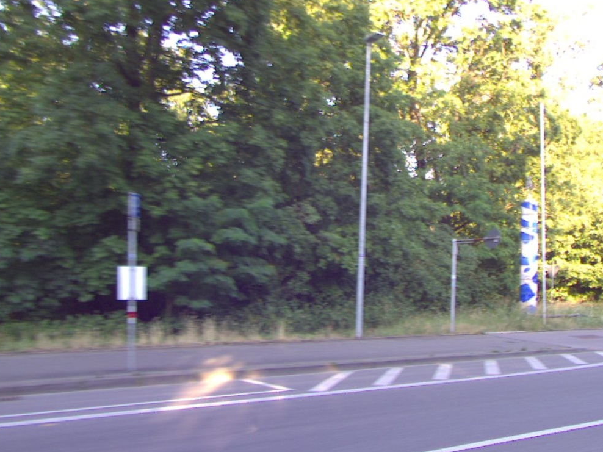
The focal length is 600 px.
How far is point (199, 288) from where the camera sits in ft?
53.7

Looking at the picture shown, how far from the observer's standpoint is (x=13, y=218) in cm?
1465

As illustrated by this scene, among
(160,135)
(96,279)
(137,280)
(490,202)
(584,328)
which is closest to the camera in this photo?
(137,280)

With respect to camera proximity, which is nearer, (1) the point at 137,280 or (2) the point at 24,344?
(1) the point at 137,280

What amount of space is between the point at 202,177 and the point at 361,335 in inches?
269

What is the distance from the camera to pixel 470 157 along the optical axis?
2683 centimetres

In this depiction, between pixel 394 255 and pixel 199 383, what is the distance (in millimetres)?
11249

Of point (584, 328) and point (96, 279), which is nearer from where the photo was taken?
point (96, 279)

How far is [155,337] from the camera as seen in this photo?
14.4 meters

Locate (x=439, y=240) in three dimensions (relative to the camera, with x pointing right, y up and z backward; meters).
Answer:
(5.52, -0.59, -23.99)

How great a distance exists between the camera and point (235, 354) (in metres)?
12.5

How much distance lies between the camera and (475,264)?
25978 mm

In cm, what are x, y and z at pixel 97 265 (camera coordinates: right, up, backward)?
(-517, -96, -1529)

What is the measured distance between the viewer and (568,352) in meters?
14.3

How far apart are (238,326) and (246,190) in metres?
3.74

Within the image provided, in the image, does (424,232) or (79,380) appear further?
(424,232)

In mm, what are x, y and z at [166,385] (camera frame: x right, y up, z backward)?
(-2201, -2510, -9690)

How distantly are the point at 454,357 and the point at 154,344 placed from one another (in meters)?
6.86

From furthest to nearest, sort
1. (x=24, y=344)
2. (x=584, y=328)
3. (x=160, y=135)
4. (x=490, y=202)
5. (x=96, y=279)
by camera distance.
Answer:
(x=490, y=202), (x=584, y=328), (x=160, y=135), (x=96, y=279), (x=24, y=344)

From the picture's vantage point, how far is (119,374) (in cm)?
1031

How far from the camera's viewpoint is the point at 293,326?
1836 centimetres

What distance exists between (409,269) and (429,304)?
1740 mm

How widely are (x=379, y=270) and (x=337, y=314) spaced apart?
14.0 feet
